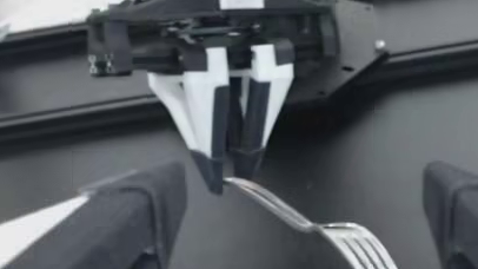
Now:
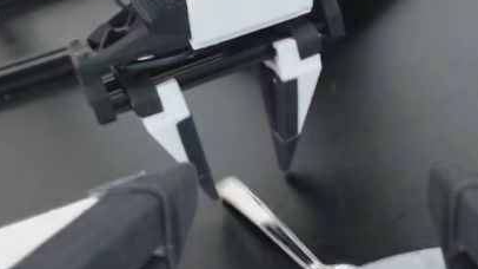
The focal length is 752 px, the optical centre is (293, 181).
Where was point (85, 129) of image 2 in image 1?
[60, 193]
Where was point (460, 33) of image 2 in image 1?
[433, 150]
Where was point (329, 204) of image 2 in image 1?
out of view
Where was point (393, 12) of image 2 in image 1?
[372, 120]
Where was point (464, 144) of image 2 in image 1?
[427, 259]
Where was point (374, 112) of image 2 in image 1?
[345, 216]
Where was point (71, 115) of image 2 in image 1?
[47, 177]
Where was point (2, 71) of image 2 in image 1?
out of view
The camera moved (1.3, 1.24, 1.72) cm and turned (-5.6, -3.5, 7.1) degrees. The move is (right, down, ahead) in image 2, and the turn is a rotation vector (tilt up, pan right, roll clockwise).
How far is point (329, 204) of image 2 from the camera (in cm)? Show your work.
Match in image 1: out of view, so can't triangulate
Depth ≈ 44.8 cm
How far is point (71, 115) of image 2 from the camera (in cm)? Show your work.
Match in image 1: (47, 177)
Lens distortion: small
With the camera's turn undone = (47, 177) rotated by (5.6, 3.5, -7.1) degrees = (93, 131)
Parallax in x = 93 - 71 = 22 px
Pixels from centre = 93 - 293 = -200 px
Depth = (focal length × move right - pixels from centre × move ahead) / parallax = (752 × 1.3 - (-200) × 1.72) / 22 = (977.6 - (-344)) / 22 = 1321.6 / 22 = 60.1 cm
